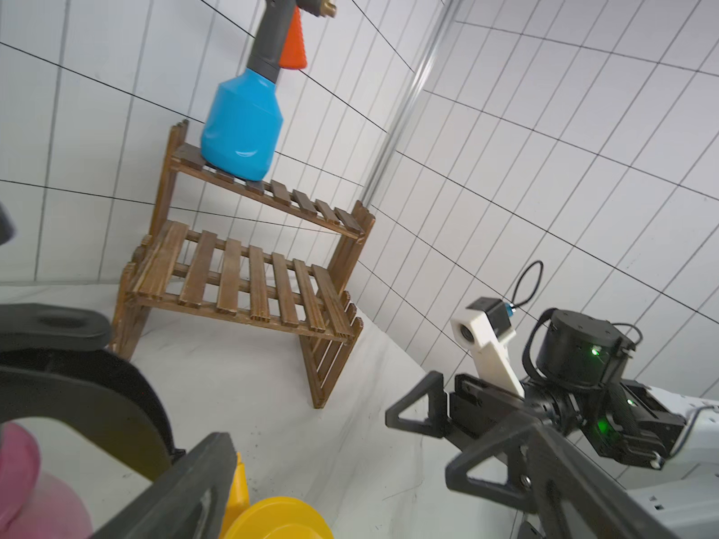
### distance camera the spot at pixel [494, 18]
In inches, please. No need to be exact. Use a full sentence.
The z-distance from the camera to the spot at pixel [494, 18] is 28 inches.

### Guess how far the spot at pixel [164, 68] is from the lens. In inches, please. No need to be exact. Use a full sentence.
From the look of it, the spot at pixel [164, 68] is 18 inches from the camera.

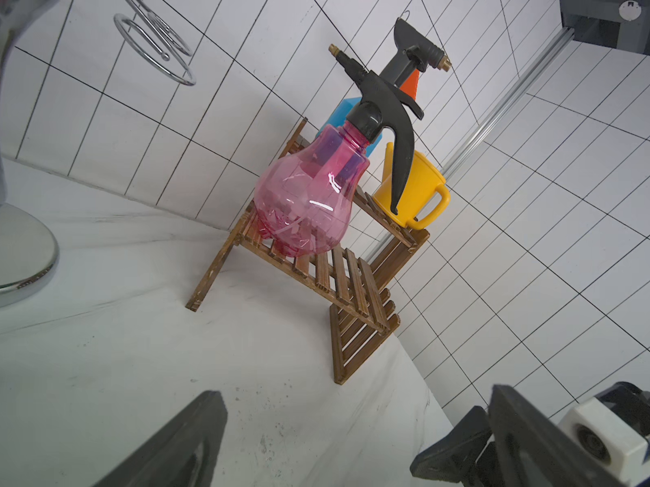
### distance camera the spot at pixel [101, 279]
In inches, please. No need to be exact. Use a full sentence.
The z-distance from the camera to the spot at pixel [101, 279] is 14 inches.

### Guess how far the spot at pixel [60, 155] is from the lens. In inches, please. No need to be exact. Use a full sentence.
From the look of it, the spot at pixel [60, 155] is 17 inches from the camera.

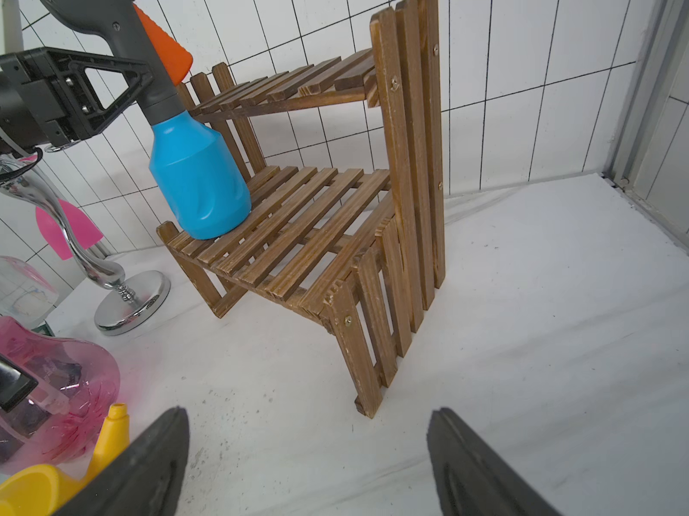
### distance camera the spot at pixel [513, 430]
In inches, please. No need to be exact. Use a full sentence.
The z-distance from the camera to the spot at pixel [513, 430] is 11 inches.

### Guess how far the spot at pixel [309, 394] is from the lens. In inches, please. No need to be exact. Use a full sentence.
From the look of it, the spot at pixel [309, 394] is 13 inches from the camera.

